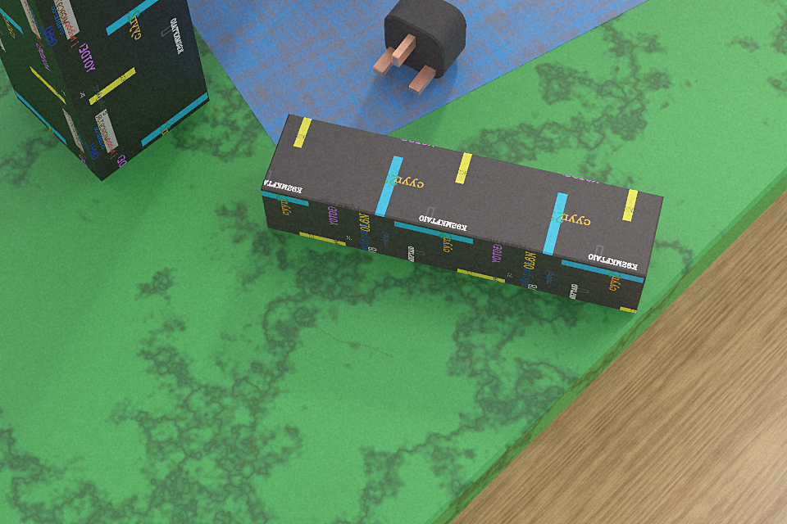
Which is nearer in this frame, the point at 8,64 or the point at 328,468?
the point at 328,468

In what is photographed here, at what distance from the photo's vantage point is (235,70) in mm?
747

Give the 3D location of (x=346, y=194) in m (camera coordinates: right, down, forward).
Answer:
(-0.022, -0.031, 0.665)

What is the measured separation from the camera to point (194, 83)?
71.7cm

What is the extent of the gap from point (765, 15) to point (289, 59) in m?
0.253

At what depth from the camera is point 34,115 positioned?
2.414 feet

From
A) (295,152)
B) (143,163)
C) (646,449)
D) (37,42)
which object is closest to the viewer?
(37,42)

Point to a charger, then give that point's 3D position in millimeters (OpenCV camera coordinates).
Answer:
[422,39], at (15, -112, 717)

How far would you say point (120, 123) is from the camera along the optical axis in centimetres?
69.3

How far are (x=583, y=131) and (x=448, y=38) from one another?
0.274 ft

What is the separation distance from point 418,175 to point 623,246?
0.101 m

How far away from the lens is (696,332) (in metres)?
1.582

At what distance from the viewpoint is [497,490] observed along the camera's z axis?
1498mm

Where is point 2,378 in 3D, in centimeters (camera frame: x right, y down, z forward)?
(-18.2, 5.4, 66.5)

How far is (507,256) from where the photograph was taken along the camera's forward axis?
660 mm

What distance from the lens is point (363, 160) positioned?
0.673 meters

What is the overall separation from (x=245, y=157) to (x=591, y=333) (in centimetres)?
19.5

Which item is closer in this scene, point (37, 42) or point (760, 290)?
point (37, 42)
